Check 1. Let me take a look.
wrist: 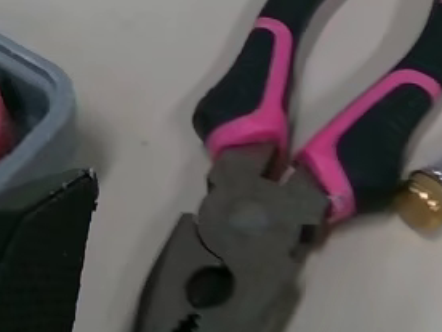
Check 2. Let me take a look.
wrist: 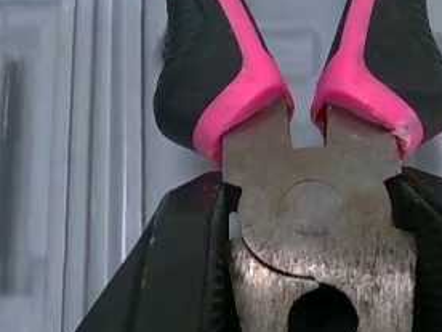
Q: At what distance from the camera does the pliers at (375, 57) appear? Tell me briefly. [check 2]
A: Roughly 97 millimetres.
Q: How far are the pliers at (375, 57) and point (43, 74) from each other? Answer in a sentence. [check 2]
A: The distance is about 80 millimetres.
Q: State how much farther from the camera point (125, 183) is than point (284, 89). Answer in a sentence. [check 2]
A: That's about 38 millimetres.
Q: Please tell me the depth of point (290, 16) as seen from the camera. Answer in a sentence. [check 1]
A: That's 168 millimetres.
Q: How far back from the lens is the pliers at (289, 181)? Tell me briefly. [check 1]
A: About 137 millimetres.
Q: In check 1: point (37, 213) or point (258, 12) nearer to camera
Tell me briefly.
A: Looks like point (37, 213).
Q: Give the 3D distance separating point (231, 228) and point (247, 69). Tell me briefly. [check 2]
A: About 28 millimetres apart.
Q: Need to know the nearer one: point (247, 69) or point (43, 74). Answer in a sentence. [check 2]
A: The closer one is point (247, 69).
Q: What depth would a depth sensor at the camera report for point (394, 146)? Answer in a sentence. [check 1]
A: Its depth is about 140 millimetres.
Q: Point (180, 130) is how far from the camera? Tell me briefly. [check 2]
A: About 102 millimetres from the camera.
